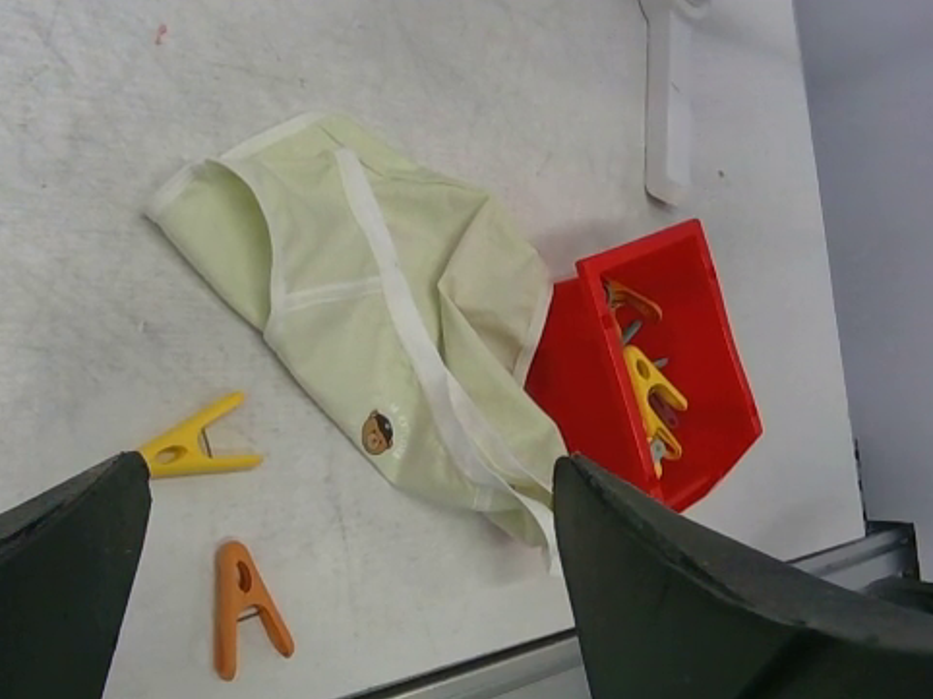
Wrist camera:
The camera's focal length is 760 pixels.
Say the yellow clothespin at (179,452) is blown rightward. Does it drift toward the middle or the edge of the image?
the middle

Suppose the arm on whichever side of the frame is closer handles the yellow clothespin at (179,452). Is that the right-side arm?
no

